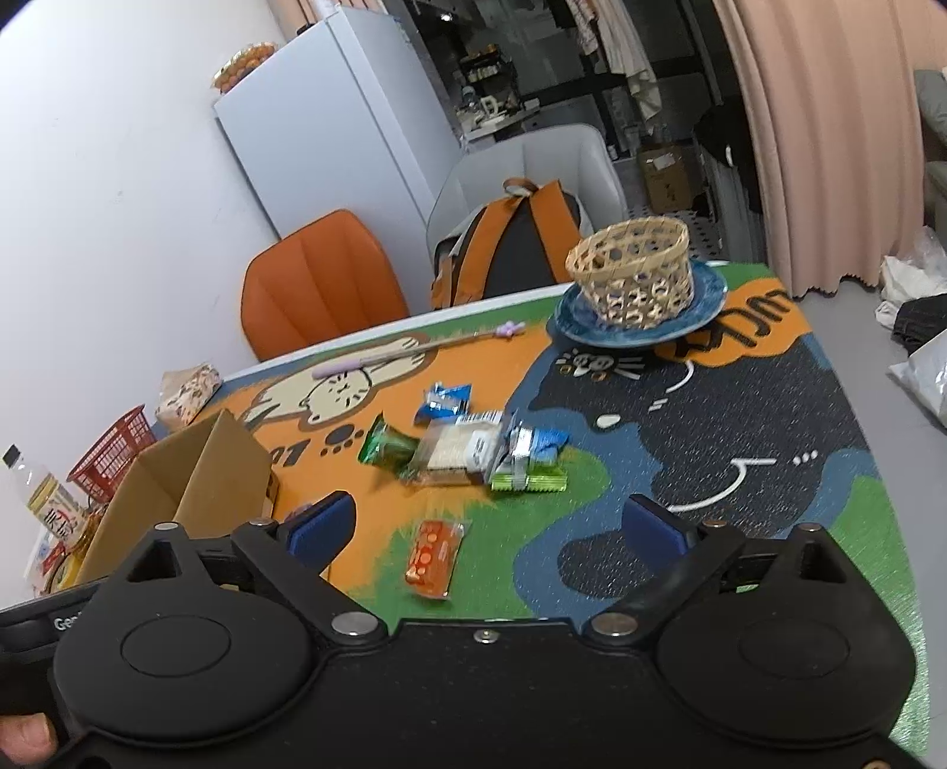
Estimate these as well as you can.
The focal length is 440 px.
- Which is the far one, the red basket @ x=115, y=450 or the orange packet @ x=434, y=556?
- The red basket
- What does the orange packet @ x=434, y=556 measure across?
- Roughly 1.1 inches
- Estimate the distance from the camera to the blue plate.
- Roughly 13.4 inches
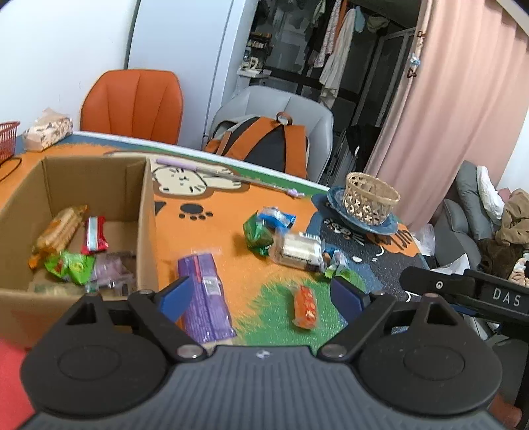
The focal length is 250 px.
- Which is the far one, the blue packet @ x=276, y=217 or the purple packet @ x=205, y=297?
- The blue packet
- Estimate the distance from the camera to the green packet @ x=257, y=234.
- Roughly 12.1 inches
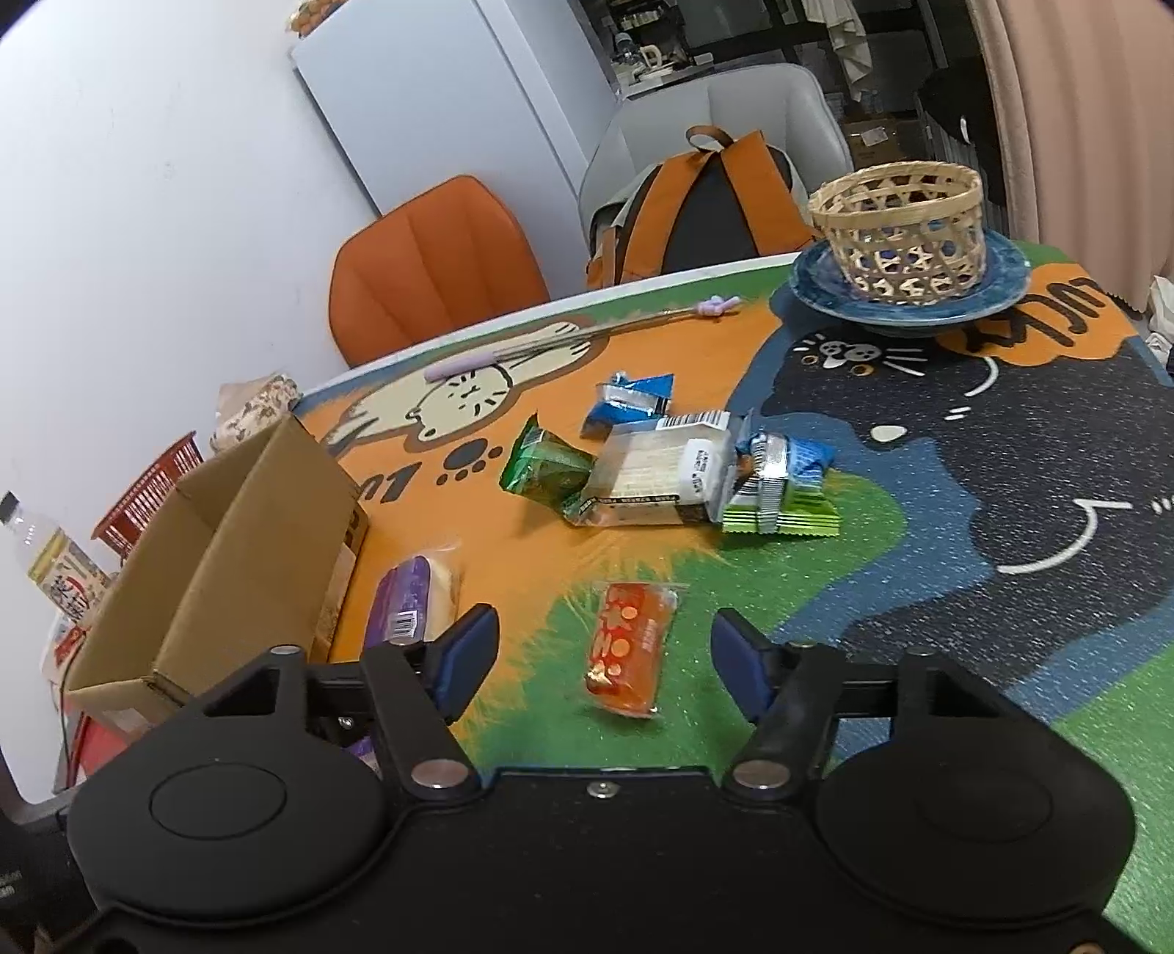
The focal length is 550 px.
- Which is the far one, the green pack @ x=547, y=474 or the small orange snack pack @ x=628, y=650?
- The green pack
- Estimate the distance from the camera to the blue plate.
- Roughly 12.2 inches
